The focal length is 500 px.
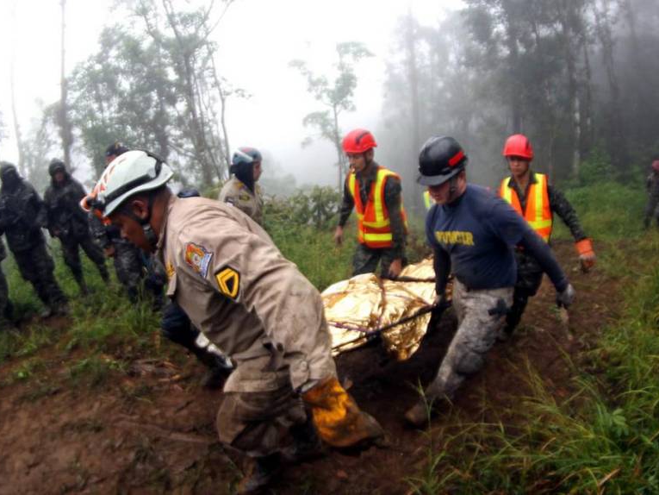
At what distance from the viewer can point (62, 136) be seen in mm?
17848

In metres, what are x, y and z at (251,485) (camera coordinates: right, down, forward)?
(-0.40, 1.20, 2.49)

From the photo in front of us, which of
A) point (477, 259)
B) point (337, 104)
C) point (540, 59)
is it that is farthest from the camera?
point (337, 104)

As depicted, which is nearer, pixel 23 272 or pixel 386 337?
pixel 386 337

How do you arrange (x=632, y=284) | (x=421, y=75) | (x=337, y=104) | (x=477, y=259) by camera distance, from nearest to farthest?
(x=477, y=259)
(x=632, y=284)
(x=337, y=104)
(x=421, y=75)

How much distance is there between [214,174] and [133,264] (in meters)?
13.9

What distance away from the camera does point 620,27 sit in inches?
1109

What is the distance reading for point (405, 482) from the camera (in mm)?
2567

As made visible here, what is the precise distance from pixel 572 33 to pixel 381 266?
20.5 m

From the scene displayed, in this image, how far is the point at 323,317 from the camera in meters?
1.52

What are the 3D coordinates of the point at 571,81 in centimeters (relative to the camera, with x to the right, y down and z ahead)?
(893, -615, 1930)

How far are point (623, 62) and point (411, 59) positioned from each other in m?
13.1

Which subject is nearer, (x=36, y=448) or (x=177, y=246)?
(x=177, y=246)

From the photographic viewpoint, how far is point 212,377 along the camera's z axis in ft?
11.9

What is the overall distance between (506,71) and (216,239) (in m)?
22.1

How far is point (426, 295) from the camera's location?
140 inches

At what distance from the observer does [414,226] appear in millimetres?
13189

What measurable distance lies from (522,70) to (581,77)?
96.9 inches

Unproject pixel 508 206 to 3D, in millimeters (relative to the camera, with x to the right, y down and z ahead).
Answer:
(958, -220, 2774)

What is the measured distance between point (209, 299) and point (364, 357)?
236cm

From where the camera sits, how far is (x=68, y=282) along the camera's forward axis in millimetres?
6882

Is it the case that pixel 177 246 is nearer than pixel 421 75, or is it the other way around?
pixel 177 246

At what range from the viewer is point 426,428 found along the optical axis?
9.86ft
